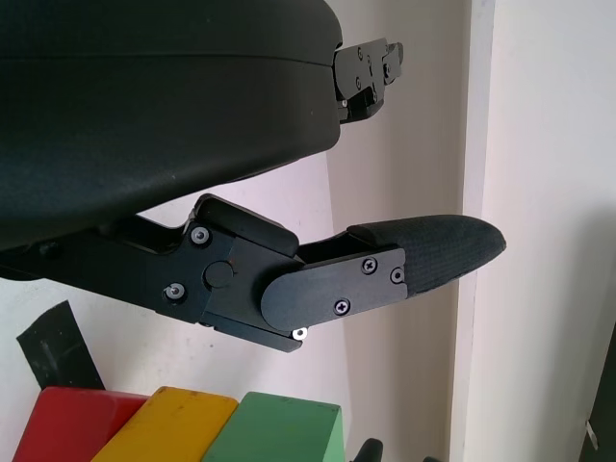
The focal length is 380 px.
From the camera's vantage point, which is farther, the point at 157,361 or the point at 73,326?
the point at 157,361

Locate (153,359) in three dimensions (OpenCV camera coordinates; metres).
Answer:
(-0.107, 0.091, 0.260)

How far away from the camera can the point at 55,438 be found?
0.17 m

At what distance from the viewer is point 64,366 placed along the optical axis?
0.627 feet

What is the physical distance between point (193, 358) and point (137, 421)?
0.15 meters

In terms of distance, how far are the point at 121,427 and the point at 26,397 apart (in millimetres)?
49

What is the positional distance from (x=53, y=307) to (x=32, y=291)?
0.01 metres

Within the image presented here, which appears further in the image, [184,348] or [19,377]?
[184,348]

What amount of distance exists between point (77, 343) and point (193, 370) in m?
0.13

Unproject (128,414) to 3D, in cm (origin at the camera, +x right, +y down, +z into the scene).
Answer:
(-8.2, 8.5, 17.0)

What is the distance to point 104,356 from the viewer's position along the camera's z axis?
21.7cm

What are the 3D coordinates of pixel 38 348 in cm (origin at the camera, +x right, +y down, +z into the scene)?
(-12.9, 5.8, 17.8)

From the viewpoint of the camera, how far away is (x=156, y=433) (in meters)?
0.16

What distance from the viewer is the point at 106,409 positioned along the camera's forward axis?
0.17m

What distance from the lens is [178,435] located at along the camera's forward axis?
159mm

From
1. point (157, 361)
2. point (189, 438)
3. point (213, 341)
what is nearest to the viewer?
point (189, 438)

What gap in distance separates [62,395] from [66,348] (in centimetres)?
2.5

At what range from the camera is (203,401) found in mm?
176

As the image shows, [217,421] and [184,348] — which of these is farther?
[184,348]

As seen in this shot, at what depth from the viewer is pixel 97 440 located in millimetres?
164

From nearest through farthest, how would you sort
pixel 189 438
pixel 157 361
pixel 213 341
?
1. pixel 189 438
2. pixel 157 361
3. pixel 213 341

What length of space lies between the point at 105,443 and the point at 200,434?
0.04m

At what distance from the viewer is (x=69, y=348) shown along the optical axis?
19.4 centimetres
